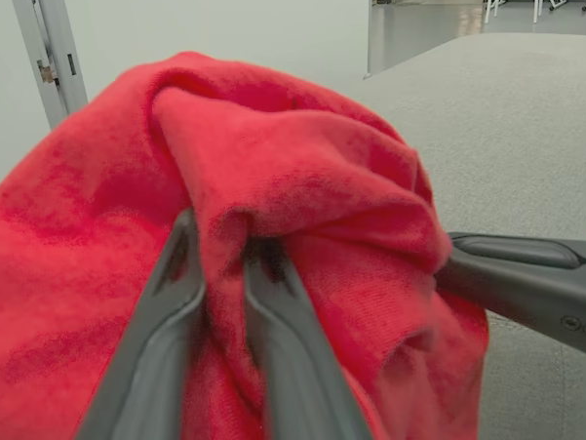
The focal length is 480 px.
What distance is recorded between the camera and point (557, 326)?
0.568 ft

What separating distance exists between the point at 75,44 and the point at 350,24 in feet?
2.711

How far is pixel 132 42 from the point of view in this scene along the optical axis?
80.9 cm

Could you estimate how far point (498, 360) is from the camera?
0.420 meters

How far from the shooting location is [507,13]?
135.76 inches

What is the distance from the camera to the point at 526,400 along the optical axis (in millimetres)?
421

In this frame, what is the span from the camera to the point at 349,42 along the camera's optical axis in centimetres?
134.4

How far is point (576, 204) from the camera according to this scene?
527mm

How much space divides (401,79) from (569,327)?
795mm

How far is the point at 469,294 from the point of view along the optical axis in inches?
7.19

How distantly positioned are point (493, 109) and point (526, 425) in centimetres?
46.0

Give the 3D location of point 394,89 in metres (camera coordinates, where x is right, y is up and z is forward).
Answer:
(0.171, 0.225, 0.851)

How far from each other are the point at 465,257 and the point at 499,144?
505mm

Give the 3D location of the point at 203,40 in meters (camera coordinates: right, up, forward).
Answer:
(-0.179, 0.364, 0.936)

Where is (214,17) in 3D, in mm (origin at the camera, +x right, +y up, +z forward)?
(-156, 415, 945)

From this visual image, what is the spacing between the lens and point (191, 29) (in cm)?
90.6
